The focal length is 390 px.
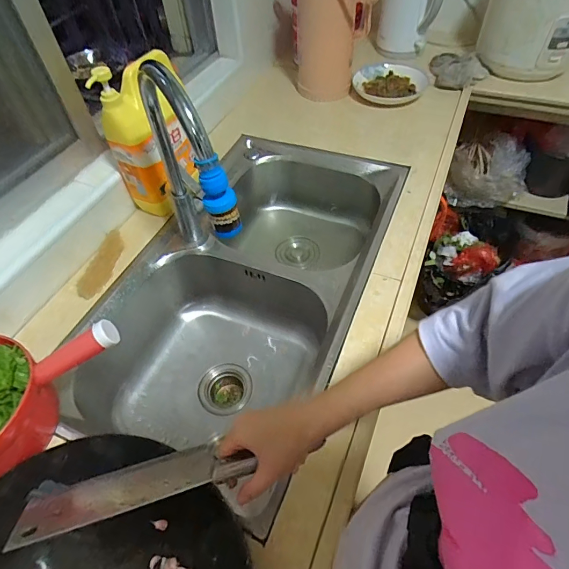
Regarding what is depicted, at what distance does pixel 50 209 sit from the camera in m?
0.742

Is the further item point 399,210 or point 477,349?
point 399,210

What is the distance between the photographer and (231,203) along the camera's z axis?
0.504 m

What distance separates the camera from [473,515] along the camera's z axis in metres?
0.206

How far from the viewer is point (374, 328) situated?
63.0 cm

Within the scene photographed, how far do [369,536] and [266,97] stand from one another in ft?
3.740

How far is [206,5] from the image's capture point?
101.9 cm

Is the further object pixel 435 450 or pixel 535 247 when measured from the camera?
pixel 535 247

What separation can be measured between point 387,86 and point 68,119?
2.696 feet

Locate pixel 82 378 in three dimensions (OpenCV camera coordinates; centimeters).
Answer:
(-32.3, 15.1, 62.8)

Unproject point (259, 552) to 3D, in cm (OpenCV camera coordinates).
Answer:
(-2.9, 31.5, 46.2)

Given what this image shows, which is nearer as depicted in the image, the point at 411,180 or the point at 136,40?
the point at 411,180

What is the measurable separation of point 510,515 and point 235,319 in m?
0.706

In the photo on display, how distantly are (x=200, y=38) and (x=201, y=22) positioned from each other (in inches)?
1.58

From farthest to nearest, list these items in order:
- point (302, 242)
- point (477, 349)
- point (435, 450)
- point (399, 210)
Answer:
point (302, 242) → point (399, 210) → point (477, 349) → point (435, 450)

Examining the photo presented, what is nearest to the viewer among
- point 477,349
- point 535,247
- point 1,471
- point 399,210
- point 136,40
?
point 477,349

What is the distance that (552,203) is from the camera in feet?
4.173

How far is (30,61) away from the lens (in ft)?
2.107

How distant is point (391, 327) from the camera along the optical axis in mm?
611

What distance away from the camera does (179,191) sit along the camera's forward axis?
71.7cm

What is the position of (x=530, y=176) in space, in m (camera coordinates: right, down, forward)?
(0.772, -0.338, 1.233)

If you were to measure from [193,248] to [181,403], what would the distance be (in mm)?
319

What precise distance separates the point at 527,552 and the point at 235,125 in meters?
1.332
